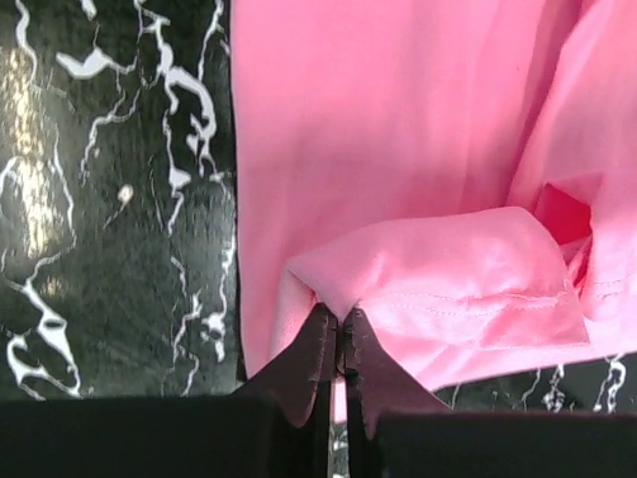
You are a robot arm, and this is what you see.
In the actual world, point [152, 285] is how far from point [23, 241] in centimetres? -> Approximately 5.0 cm.
In the actual world, point [604, 365] is how far from point [24, 254] in centimetres? -> Approximately 34.4 cm.
In the actual world, point [611, 282] is how far from point [359, 64] in centimetres? -> Approximately 12.9 cm.
Point [152, 285] is how far from the camera in centimetres? -> Approximately 21.5 cm.
